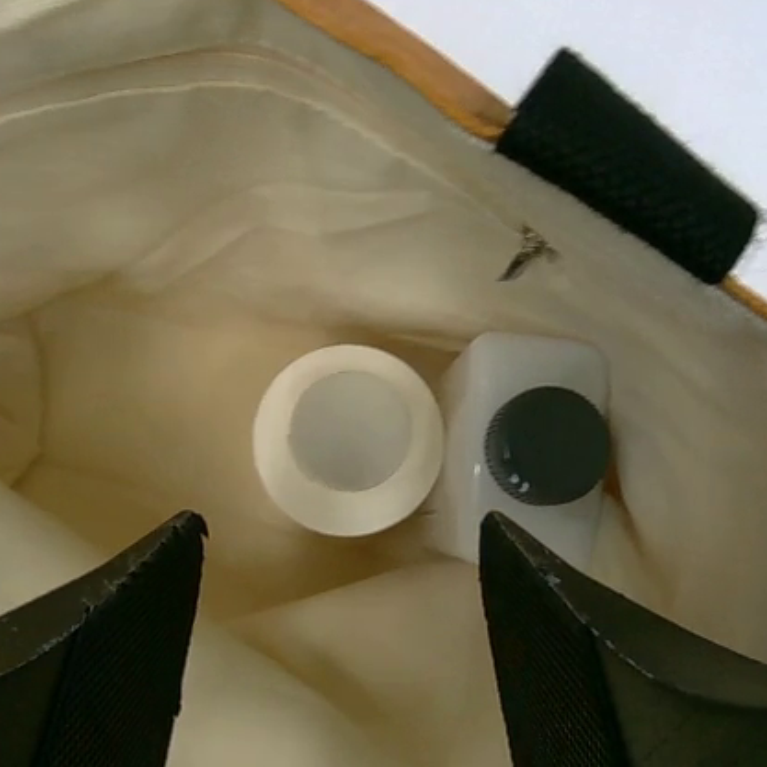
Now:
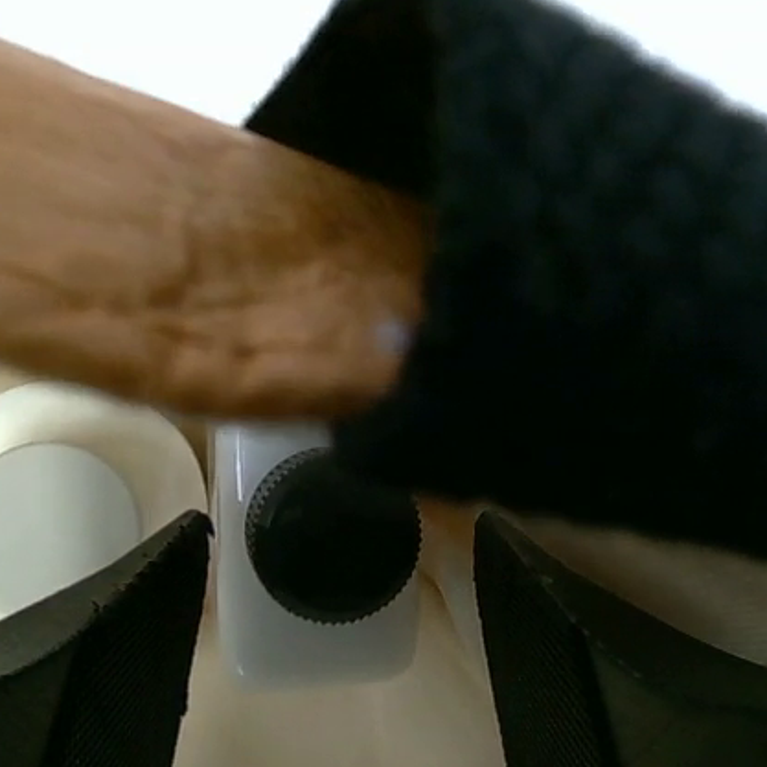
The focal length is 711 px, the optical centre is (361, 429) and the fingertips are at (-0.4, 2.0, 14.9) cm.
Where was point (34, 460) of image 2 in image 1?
[350, 379]
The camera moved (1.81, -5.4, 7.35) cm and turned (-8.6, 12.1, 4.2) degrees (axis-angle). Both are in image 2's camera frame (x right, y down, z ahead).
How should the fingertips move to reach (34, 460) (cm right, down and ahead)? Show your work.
Match in image 1: (350, 379)
Lens distortion: small
Corrected for the turn = (350, 379) rotated by (8.6, -12.1, -4.2) degrees = (187, 273)
Shift in y = 273 - 460 = -187 px
Pixels from centre = 273 - 429 = -156 px
Depth = (focal length · move down - pixels from centre · move ahead) / shift = (711 · (-5.4) - (-156) · 7.35) / (-187) = (-3839.4 - (-1146.6)) / (-187) = -2692.8 / (-187) = 14.4 cm
Right of the camera = (x - centre x) · depth / focal length = (34 - 361) · 14.4 / 711 = -6.6 cm
Down from the camera = (y - centre y) · depth / focal length = (460 - 429) · 14.4 / 711 = 0.6 cm
From the fingertips = (right, down, depth) - fingertips = (-6.6, 0.6, 14.4) - (-0.4, 2.0, 14.9) = (-6.2, -1.4, -0.5) cm
If I closed now, would that point be between the fingertips? no
